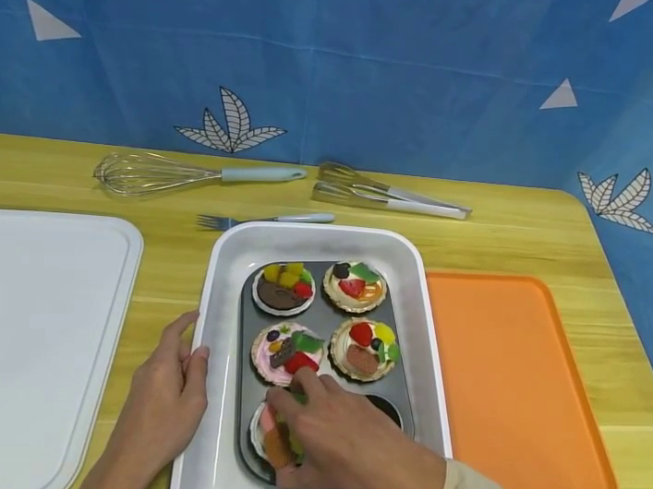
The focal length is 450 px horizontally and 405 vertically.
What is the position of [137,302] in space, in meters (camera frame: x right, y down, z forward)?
(-0.223, 0.074, 0.550)

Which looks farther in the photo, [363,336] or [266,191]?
[266,191]

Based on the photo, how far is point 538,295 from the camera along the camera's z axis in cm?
61.5

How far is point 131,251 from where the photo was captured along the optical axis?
1.892ft

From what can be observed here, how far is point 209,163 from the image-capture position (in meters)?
0.666

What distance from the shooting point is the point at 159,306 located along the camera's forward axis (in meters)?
0.551

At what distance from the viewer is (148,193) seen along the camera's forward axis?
62.5cm

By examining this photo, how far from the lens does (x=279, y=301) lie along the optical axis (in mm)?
511

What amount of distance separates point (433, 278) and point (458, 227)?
106 mm

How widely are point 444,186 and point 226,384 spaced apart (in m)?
0.444

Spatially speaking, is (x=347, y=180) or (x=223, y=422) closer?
(x=223, y=422)

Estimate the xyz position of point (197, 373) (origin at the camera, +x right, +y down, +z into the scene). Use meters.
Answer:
(-0.118, 0.132, 0.432)

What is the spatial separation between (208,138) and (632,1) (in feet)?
1.819

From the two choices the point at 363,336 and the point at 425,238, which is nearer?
the point at 363,336

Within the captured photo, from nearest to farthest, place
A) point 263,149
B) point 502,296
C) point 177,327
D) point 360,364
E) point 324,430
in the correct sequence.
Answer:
point 324,430
point 177,327
point 360,364
point 502,296
point 263,149

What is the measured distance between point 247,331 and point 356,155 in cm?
33.8

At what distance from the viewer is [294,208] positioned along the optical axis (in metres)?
0.649

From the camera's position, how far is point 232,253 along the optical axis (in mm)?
553

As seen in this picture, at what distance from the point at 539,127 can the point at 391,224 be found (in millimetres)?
264

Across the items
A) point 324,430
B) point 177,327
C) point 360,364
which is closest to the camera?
point 324,430

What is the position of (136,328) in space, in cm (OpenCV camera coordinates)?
(-21.6, 10.5, 53.4)

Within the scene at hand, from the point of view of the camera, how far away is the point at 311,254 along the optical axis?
606mm

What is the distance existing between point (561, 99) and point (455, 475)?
505mm
